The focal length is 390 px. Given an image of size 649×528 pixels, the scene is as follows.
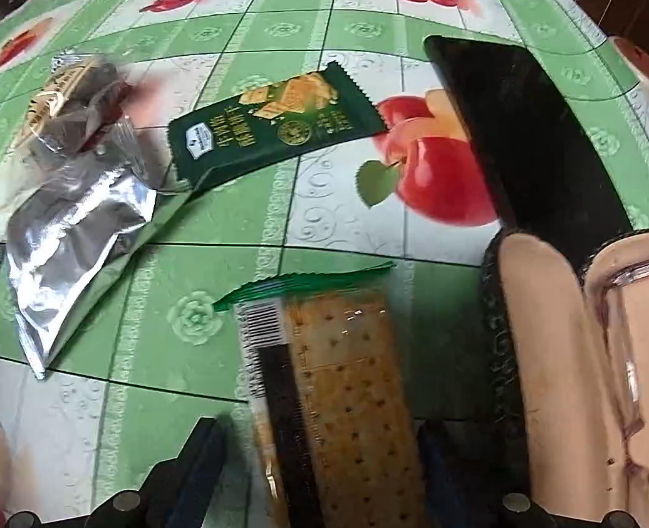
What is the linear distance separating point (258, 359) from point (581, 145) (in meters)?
0.177

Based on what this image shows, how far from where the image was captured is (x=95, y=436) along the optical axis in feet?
0.354

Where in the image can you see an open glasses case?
[626, 394]

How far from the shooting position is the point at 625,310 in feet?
0.326

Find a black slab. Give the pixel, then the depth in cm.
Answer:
(519,130), 15.7 cm

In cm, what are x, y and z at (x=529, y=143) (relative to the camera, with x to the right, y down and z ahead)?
(9.3, -5.9, 15.4)

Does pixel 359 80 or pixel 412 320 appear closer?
pixel 412 320

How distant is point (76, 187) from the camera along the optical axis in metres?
0.125

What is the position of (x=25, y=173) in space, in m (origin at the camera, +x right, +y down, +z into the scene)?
(-0.164, -0.058, 0.163)

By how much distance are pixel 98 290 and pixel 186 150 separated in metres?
0.068

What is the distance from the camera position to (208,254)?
13.7cm

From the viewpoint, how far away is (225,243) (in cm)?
13.8

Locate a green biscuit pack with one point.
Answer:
(274, 124)

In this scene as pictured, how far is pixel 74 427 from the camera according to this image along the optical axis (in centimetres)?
10.9

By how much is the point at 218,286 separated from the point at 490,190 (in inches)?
4.42

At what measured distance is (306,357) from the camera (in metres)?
0.103

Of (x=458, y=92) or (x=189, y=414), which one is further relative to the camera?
(x=458, y=92)

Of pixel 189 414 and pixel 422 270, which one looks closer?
pixel 189 414

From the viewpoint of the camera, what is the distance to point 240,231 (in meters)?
0.140

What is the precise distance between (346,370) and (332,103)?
114mm
